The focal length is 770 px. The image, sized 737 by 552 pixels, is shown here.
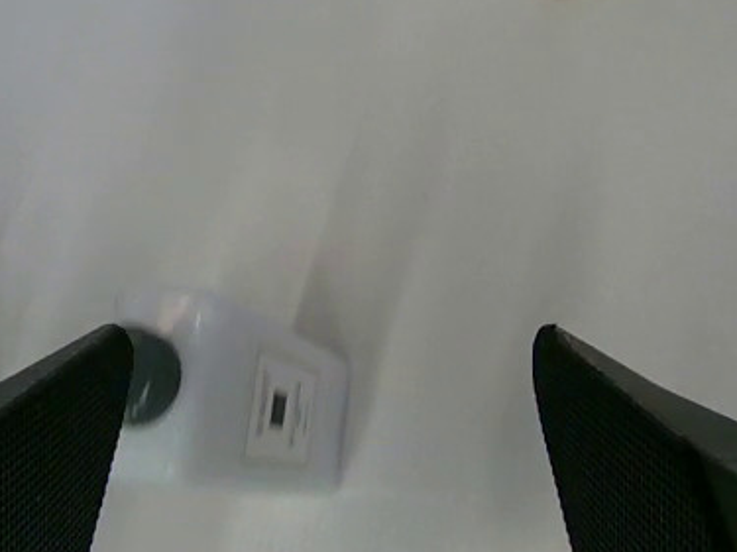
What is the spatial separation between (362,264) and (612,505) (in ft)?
1.127

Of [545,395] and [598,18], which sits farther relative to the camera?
[598,18]

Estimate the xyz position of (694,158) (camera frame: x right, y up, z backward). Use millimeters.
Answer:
(171, 62, -405)

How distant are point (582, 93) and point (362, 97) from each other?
0.132 meters

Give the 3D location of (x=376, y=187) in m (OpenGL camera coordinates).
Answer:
(0.004, 0.053, -0.458)

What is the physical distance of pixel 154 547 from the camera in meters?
0.438

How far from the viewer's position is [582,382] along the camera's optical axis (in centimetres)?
12.0

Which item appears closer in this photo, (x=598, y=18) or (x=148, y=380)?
(x=148, y=380)

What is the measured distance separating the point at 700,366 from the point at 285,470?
0.204 meters

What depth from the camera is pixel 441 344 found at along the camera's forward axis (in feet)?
1.375

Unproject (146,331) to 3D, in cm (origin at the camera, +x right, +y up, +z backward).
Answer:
(-7.9, -1.9, -27.2)

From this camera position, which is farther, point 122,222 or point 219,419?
point 122,222

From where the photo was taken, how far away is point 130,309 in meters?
0.288

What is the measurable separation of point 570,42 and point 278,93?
0.609 ft

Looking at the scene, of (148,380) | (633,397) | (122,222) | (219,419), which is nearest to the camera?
(633,397)

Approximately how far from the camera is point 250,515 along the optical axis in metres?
0.426

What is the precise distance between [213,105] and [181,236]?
0.094 meters

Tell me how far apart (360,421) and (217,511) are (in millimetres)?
97

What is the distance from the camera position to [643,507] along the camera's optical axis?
0.096 metres

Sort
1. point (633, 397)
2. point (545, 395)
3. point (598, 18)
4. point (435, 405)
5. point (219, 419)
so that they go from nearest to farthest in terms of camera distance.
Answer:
1. point (633, 397)
2. point (545, 395)
3. point (219, 419)
4. point (435, 405)
5. point (598, 18)

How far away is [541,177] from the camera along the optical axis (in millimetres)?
428

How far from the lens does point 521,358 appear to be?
0.404m

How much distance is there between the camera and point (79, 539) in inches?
4.81
